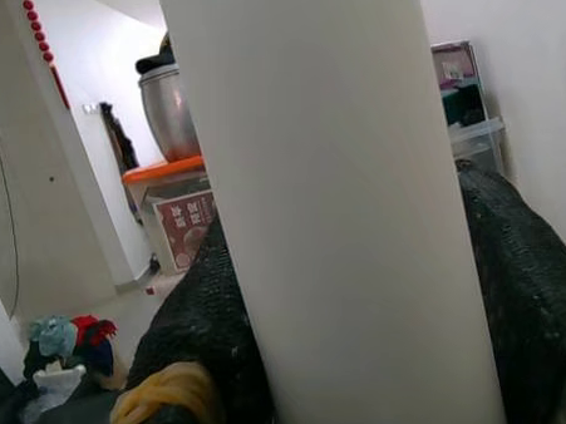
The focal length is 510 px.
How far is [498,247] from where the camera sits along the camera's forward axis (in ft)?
0.21

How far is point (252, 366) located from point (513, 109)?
0.82m

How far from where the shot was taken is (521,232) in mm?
63

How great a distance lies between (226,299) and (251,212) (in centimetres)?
1.2

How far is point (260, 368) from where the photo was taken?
0.06 m

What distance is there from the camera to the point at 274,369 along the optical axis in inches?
2.48

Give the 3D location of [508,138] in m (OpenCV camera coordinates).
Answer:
(0.377, -0.122, 0.820)

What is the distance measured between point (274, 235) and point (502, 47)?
2.666 feet

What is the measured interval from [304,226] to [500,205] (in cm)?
3.1

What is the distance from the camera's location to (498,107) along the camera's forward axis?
2.688ft

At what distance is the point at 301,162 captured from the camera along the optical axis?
0.06 metres

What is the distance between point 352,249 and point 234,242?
0.01 metres

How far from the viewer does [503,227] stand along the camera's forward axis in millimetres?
65

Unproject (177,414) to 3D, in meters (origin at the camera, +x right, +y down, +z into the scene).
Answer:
(-0.012, 0.024, 0.064)

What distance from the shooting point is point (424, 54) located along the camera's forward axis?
0.194 feet

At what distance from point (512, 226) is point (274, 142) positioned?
0.110 feet

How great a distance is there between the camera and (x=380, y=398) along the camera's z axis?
59 mm

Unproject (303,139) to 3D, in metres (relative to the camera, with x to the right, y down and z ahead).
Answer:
(0.002, -0.008, 0.055)
